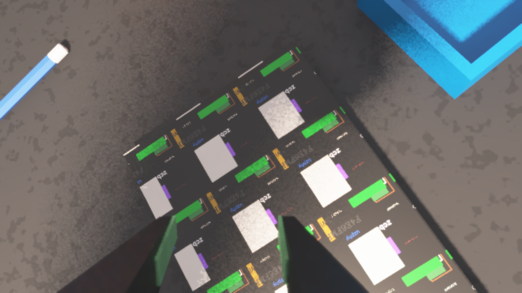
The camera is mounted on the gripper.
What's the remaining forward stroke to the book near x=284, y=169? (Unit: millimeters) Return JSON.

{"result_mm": 90}

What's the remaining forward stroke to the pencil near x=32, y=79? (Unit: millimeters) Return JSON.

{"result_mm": 181}

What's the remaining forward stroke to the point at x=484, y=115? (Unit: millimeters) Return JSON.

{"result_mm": 93}

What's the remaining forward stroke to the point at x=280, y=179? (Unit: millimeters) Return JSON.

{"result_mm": 87}

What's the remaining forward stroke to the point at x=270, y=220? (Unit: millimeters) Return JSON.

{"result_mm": 75}

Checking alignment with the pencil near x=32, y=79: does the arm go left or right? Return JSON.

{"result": "left"}

